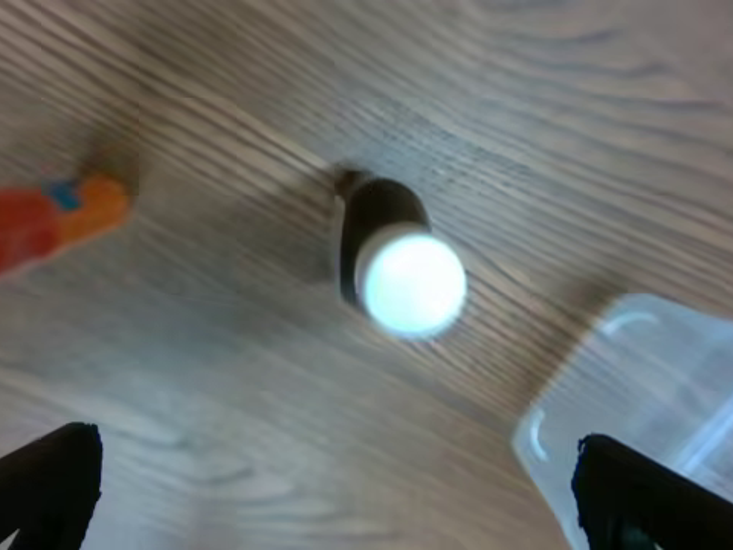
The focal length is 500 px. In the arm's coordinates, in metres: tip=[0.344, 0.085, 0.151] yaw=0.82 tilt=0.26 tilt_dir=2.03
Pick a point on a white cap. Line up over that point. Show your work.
White cap: at (411, 275)
Where the gripper would land: (306, 277)
Error right in the image ≈ 0.025 m
Error up in the image ≈ 0.025 m
Image right, in the arm's axes = (cos(yaw), sin(yaw)) = (cos(0.82), sin(0.82)) = (0.682, 0.731)
Image up, in the arm's axes = (-sin(yaw), cos(yaw)) = (-0.731, 0.682)
Move = error right × image right + error up × image up = 0.025 × (0.682, 0.731) + 0.025 × (-0.731, 0.682) = (-0.001, 0.035) m
Goal = tip + move = (0.344, 0.085) + (-0.001, 0.035) = (0.343, 0.120) m
Length of the move = √((-0.001)² + 0.035²) = 0.035 m
Already lined up (within 0.02 m)? 0.035 ≥ 0.02, so no
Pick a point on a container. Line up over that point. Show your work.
Container: at (695, 384)
Where the gripper would land: (306, 277)
Error right in the image ≈ 0.221 m
Error up in the image ≈ -0.065 m
Image right, in the arm's axes = (cos(yaw), sin(yaw)) = (cos(0.82), sin(0.82)) = (0.682, 0.731)
Image up, in the arm's axes = (-sin(yaw), cos(yaw)) = (-0.731, 0.682)
Move = error right × image right + error up × image up = 0.221 × (0.682, 0.731) + (-0.065) × (-0.731, 0.682) = (0.198, 0.117) m
Goal = tip + move = (0.344, 0.085) + (0.198, 0.117) = (0.542, 0.202) m
Length of the move = √(0.198² + 0.117²) = 0.230 m
Already lined up (within 0.02 m)? 0.230 ≥ 0.02, so no
